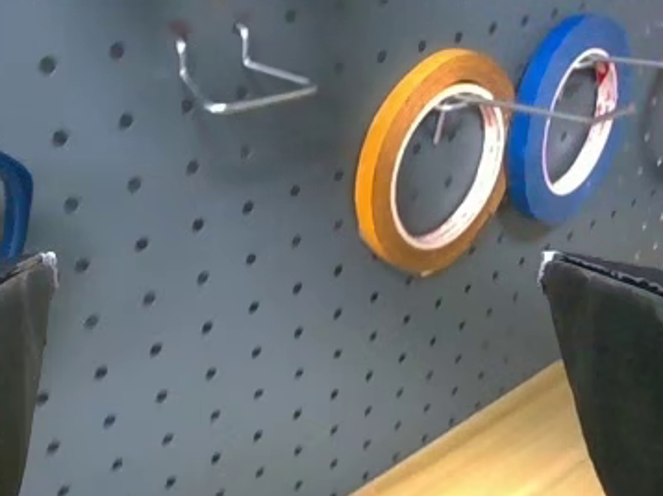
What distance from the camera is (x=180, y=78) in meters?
0.257

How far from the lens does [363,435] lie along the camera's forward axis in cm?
42.1

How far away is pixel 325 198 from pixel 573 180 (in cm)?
19.2

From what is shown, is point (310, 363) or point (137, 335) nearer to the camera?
point (137, 335)

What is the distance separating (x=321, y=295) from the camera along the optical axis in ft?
1.153

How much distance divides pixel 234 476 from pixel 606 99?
0.304 m

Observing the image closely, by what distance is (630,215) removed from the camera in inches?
20.99

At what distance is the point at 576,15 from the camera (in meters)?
0.400

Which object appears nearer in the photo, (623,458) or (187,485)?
(623,458)

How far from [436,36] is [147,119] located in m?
0.151

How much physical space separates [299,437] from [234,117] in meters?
0.184

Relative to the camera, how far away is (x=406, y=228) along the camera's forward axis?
14.55 inches

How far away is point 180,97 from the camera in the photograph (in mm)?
260

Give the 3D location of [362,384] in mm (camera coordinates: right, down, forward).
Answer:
(15, 73, 403)

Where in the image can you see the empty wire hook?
(237,80)

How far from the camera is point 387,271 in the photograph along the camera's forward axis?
0.378 meters

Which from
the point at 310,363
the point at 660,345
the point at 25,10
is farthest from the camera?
the point at 310,363

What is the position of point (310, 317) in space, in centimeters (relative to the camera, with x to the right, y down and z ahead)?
(-1.1, 3.3, 35.2)
